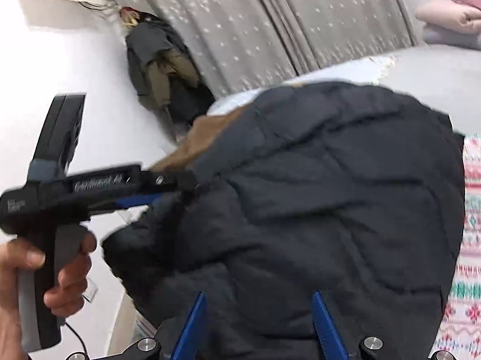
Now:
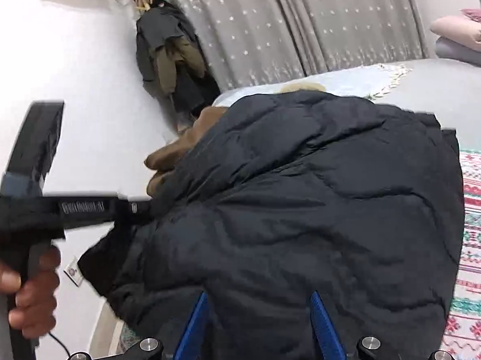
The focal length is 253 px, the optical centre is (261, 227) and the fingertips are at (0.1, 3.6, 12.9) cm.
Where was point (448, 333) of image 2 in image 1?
[445, 319]
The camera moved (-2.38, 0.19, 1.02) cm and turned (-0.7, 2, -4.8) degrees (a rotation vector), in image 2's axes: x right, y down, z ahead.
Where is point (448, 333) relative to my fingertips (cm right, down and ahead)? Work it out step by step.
Same point in image 1: (445, 319)
Lens distortion: too large to triangulate
Depth by eye: about 14.6 cm
Right of the camera: about 14.9 cm
Down from the camera: about 8.5 cm
Offset = (right, down, depth) - fingertips = (14.9, 8.5, 14.6) - (0.1, 3.6, 12.9) = (14.8, 4.9, 1.7) cm
Would closing now pinch that exact spot? no
